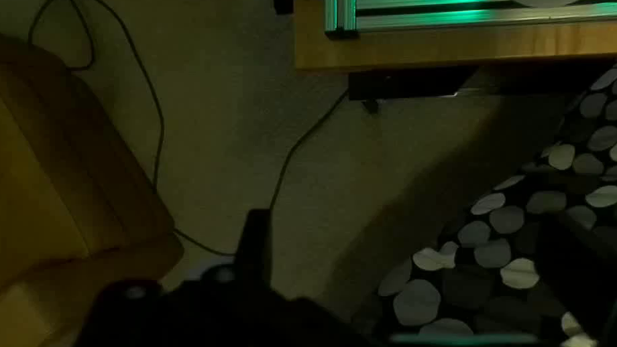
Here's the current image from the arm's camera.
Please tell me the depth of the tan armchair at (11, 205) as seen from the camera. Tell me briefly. It's about 1.18 meters away.
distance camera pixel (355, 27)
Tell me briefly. The depth is 0.58 meters.
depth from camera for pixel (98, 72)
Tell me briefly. It's about 1.55 meters away.
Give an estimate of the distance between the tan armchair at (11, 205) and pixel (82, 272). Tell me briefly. It comes to 0.27 meters.
